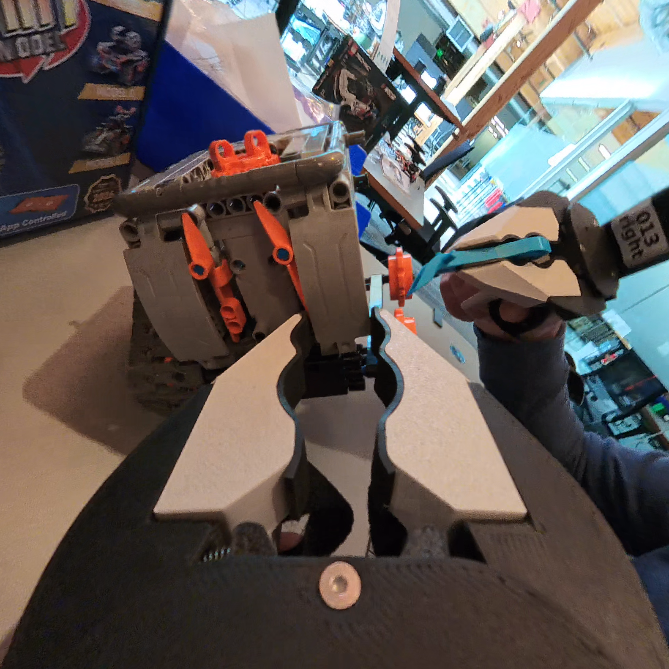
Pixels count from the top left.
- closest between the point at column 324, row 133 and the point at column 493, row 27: the point at column 324, row 133
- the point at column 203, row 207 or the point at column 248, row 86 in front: the point at column 203, row 207
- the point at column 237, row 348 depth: 0.150 m
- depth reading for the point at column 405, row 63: 2.103 m
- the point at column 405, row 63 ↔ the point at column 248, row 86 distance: 2.353 m
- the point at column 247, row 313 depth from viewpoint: 0.151 m
